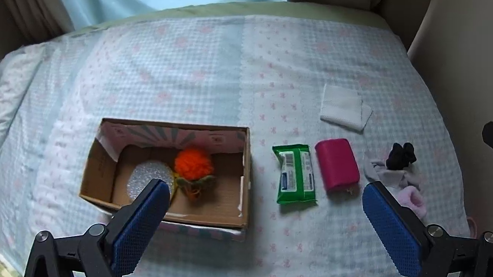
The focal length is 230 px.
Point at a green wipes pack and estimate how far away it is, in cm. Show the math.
Pixel: (296, 173)
Endpoints: (291, 144), (296, 203)
Span in pixels = sqrt((296 - 291)^2 + (203 - 144)^2) = 59 px
Actual span ≈ 11.5 cm
Depth = focal length * actual span / span in pixels = 230 * 11.5 / 59 = 44.8 cm
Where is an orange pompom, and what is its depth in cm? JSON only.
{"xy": [194, 163], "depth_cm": 39.0}
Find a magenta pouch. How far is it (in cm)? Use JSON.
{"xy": [337, 164], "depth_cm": 41.1}
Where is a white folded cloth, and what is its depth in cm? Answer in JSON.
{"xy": [346, 107], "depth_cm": 51.2}
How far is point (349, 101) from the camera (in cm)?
52.5
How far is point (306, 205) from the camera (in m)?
0.41
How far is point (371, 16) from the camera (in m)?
0.76
